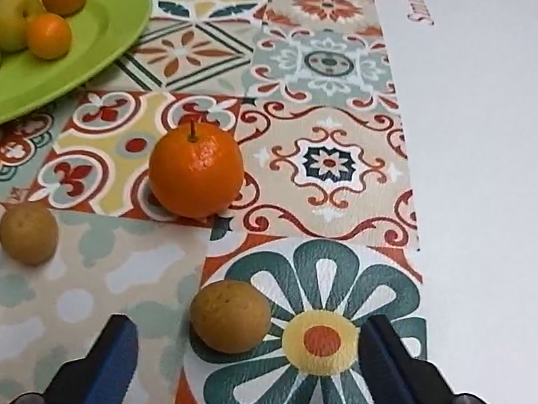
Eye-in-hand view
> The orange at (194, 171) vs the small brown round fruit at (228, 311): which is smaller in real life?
the small brown round fruit
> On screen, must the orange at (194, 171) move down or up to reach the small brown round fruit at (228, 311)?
down
